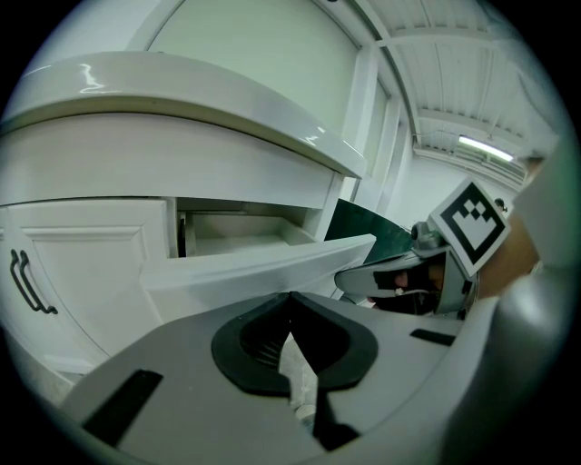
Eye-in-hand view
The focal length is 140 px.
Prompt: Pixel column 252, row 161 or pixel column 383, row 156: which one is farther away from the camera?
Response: Pixel column 383, row 156

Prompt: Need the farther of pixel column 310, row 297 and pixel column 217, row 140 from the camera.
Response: Pixel column 217, row 140

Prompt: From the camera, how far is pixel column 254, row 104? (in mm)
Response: 106 mm

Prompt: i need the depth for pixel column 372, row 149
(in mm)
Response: 1579 mm

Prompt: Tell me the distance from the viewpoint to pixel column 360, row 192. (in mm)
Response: 1970 mm

